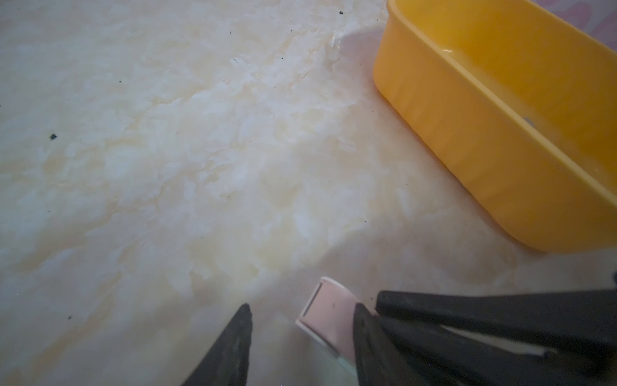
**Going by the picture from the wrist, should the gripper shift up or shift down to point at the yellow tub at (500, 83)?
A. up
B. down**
A.

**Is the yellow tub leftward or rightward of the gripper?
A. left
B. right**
B.

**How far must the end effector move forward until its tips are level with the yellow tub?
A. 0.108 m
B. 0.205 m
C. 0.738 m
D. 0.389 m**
B.

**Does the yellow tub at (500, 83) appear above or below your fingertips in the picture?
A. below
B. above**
B.

